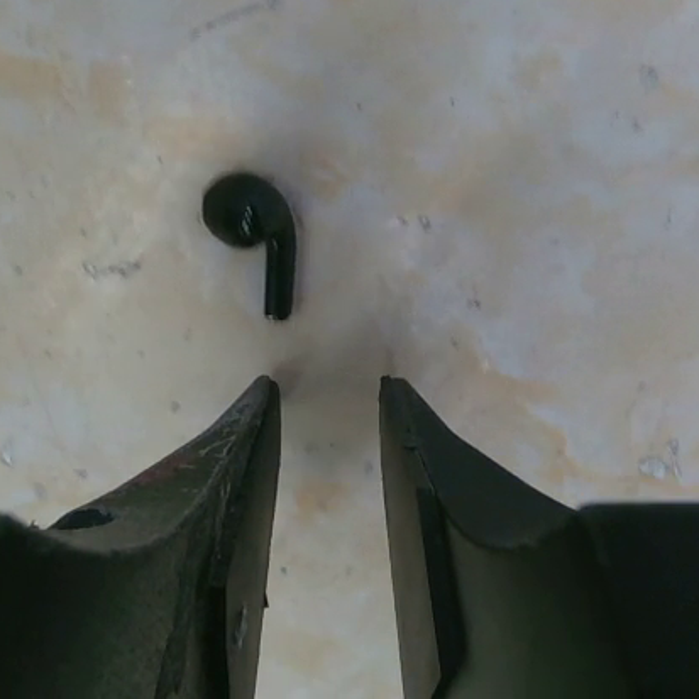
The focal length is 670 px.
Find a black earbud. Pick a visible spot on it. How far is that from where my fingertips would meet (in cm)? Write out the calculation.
Where the fingertips would meet: pixel (333, 388), depth ≈ 14.9 cm
Black earbud: pixel (246, 212), depth ≈ 13.3 cm
Forward = object depth - fingertip depth = 13.3 - 14.9 = -1.6 cm
Right of the fingertips ≈ -1.7 cm
Down from the fingertips ≈ -3.7 cm
Distance = sqrt(forward^2 + right^2 + down^2) = sqrt((-1.6)^2 + (-1.7)^2 + (-3.7)^2) = 4.4 cm
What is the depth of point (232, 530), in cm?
8.3
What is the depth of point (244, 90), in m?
0.130
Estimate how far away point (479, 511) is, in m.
0.075
